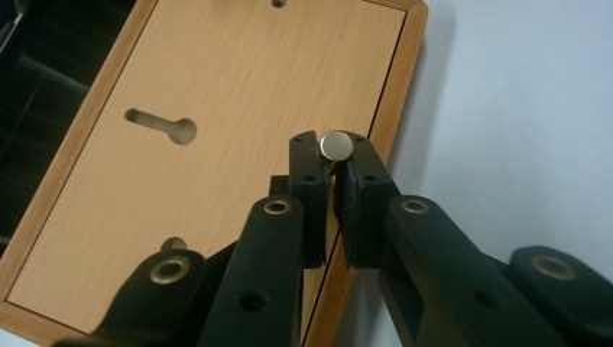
**Question:** distance between the spot at pixel (x=123, y=106) and the small metal pin at (x=336, y=145) in meters?
**Answer:** 0.12

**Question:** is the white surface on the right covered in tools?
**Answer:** No, it's bare.

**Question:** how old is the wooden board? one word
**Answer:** Unknown

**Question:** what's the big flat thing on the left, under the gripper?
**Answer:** A wooden board with a raised rim and cutouts.

